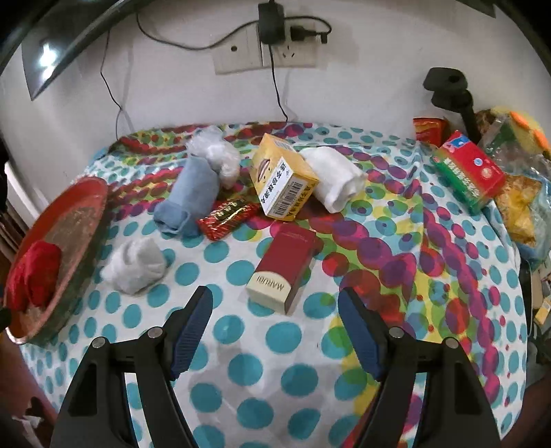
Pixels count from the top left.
Work out which of the dark red MARUBI box seen at [286, 265] and the white rolled cloth seen at [334, 176] is closer to the camera.
Answer: The dark red MARUBI box
Which is further off, the yellow box seen at [282, 176] or the dotted cloth seen at [241, 379]?
Answer: The yellow box
Judge whether the point at [193, 251] lies more than 9cm away from the camera.
Answer: Yes
the depth at the red wrapped bar seen at [227, 217]?
Answer: 19.5cm
i need the depth for the blue rolled cloth seen at [189, 196]
Answer: 19.4cm
I want to know how far the dotted cloth seen at [241, 379] is from the yellow box seen at [282, 176].
Answer: 16.3cm
